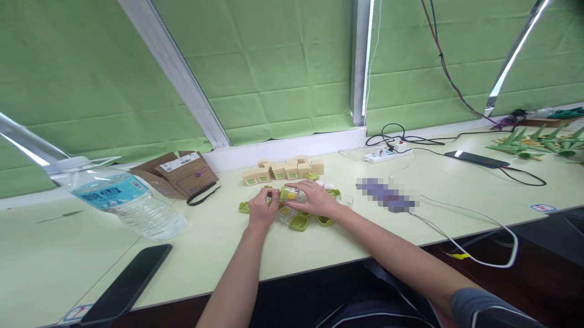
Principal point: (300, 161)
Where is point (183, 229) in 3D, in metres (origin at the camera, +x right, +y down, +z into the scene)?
(-0.343, 0.264, 0.430)

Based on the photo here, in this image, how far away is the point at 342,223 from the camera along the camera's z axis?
31.9 centimetres

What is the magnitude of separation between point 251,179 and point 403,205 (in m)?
0.530

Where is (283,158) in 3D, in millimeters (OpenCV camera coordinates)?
(-89, -30, 790)

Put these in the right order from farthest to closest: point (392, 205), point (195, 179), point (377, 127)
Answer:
point (377, 127) > point (195, 179) > point (392, 205)

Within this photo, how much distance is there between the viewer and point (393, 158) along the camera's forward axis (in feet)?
2.209

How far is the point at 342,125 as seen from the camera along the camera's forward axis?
810mm

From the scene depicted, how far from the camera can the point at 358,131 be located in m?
0.808

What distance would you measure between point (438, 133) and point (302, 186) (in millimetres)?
972

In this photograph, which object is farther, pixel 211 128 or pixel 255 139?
pixel 255 139

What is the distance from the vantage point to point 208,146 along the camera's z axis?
0.769m

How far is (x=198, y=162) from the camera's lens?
0.605m

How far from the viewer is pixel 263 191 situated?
0.348 meters

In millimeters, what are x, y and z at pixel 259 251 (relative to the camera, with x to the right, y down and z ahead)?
(-86, 246, 305)

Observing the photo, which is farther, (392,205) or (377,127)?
(377,127)

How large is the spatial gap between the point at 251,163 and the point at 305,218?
1.699 feet

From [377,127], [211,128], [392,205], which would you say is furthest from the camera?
[377,127]

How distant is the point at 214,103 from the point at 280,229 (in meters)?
0.755

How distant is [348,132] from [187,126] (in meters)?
0.831

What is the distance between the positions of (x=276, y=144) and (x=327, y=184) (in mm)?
416

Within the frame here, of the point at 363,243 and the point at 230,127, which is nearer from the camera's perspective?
the point at 363,243

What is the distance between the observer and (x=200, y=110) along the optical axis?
645 millimetres

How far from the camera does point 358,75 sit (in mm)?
674
